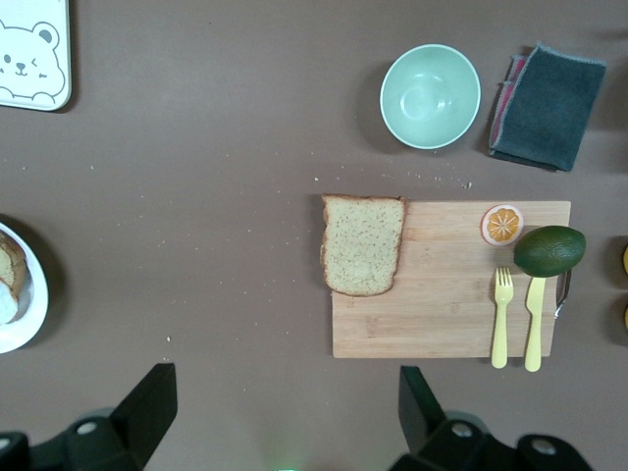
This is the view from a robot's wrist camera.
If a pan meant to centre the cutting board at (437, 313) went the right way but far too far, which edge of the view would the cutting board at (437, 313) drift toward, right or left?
left

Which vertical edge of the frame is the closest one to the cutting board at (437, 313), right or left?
right

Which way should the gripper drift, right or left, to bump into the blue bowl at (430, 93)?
right

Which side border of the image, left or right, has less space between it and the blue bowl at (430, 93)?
right

